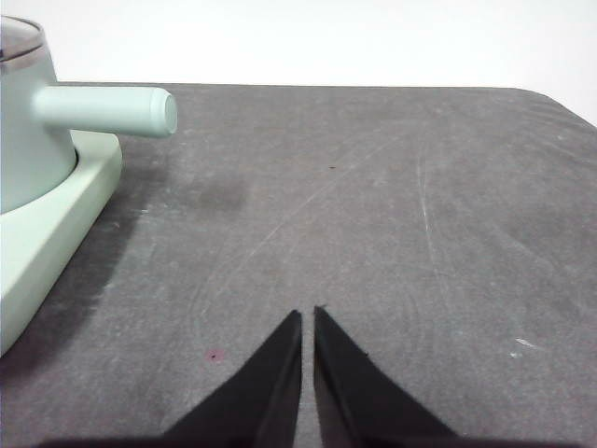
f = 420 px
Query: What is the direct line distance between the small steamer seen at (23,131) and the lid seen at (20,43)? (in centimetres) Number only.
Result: 5.2
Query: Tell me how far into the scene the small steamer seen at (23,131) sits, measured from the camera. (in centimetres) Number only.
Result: 26.0
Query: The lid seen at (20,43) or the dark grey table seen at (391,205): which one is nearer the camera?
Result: lid
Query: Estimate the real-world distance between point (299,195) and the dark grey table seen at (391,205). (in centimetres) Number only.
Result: 8.7
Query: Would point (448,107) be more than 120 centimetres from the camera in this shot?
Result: no
